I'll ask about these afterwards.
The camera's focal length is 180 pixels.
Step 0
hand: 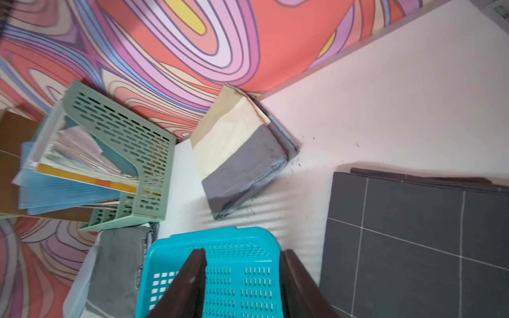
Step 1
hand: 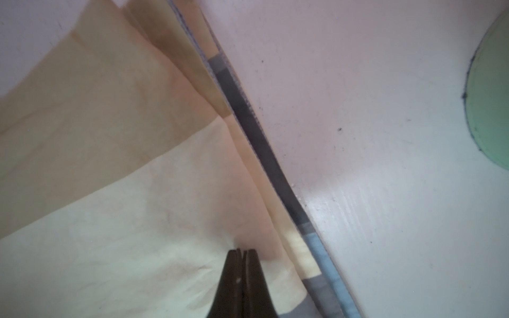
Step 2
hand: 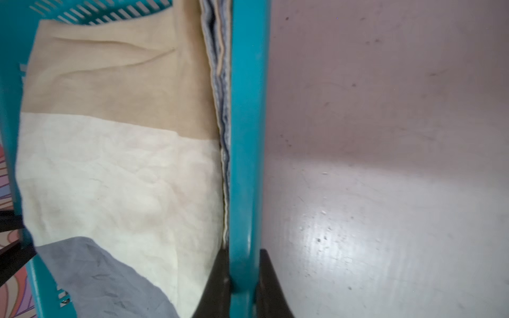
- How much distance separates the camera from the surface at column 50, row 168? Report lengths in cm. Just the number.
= 13.6
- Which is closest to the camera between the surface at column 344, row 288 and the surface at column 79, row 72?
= surface at column 79, row 72
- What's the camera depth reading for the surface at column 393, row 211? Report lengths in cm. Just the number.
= 13.8
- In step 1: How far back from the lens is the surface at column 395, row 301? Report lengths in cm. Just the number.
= 13.2
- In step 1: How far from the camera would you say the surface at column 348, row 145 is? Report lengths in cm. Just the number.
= 11.5
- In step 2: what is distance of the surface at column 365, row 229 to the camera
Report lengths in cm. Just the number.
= 14.7
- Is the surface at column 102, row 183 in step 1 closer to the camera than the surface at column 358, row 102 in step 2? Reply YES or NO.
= YES
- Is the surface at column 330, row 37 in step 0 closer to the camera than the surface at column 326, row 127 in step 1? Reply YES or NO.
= NO
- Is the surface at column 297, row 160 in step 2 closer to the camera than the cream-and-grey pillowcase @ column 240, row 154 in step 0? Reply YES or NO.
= YES
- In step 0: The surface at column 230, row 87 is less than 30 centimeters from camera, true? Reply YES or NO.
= NO
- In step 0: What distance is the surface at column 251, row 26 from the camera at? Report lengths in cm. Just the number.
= 34.5
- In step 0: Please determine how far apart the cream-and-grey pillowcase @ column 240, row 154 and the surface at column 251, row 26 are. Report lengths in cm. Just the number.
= 23.8
